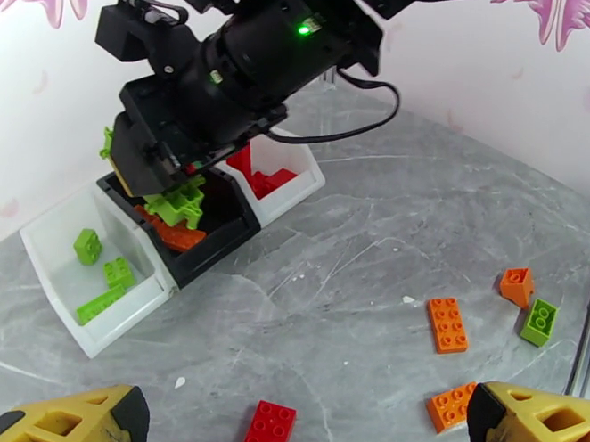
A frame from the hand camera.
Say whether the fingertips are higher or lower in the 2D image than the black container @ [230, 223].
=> Lower.
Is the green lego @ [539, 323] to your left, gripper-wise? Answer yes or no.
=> No.
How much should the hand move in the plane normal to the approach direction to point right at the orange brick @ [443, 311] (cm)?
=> 13.7 cm to the right; 16.2 cm down.
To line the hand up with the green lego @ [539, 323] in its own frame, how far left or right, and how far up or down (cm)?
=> 25.2 cm to the right; 16.8 cm down.
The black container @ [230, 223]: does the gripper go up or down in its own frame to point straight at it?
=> Down.
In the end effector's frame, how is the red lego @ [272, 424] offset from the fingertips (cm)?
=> 3.3 cm to the left; 18.2 cm down; 10.8 cm forward.
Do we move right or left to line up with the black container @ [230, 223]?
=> Left.
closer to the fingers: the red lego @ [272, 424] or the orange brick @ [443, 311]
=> The red lego.
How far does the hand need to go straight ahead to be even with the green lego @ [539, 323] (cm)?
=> 19.6 cm.
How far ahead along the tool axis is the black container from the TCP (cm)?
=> 30.8 cm.
